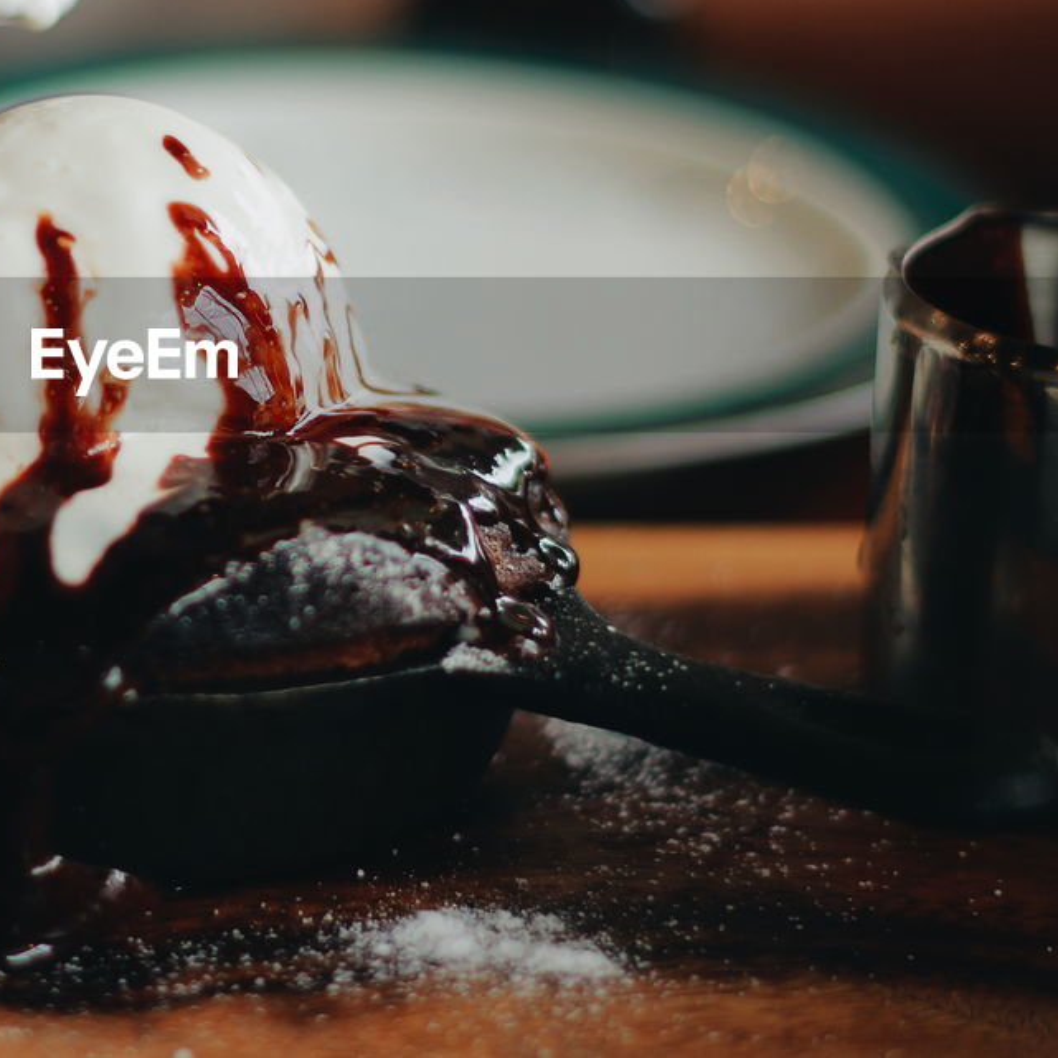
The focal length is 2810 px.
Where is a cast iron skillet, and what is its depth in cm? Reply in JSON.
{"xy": [454, 722], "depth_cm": 28.8}
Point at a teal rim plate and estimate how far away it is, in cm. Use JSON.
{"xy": [482, 198], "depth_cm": 49.7}
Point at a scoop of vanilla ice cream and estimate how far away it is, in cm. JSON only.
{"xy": [122, 279], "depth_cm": 29.7}
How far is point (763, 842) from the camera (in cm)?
30.1
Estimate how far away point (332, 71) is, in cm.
53.5
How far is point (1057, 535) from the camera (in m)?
0.294
